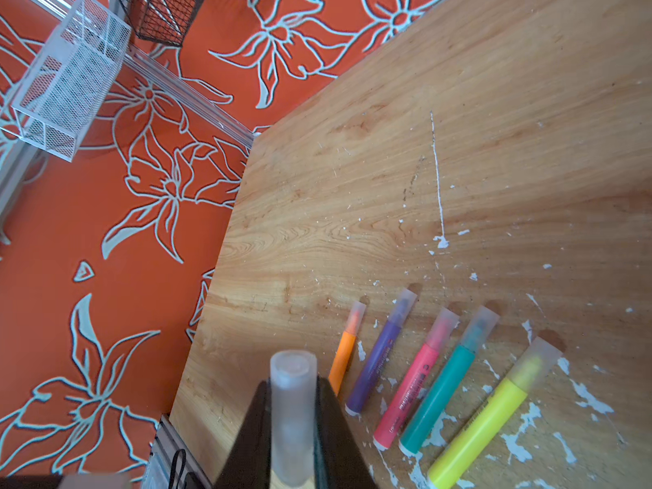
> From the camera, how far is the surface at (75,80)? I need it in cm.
About 42.8 cm.
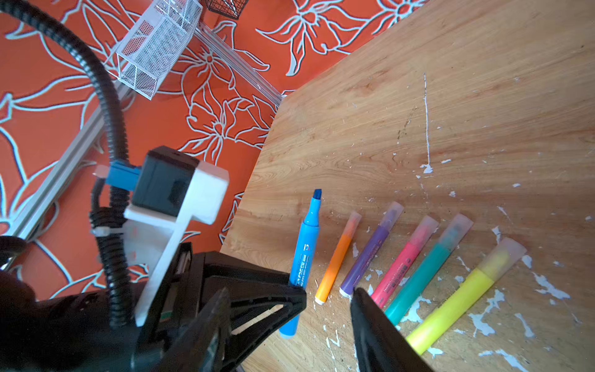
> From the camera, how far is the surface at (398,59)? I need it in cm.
About 40.8 cm.
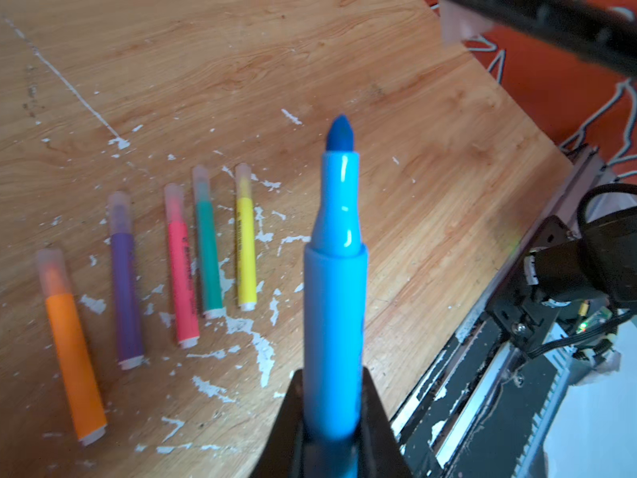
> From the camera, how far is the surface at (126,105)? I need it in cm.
About 27.2 cm.
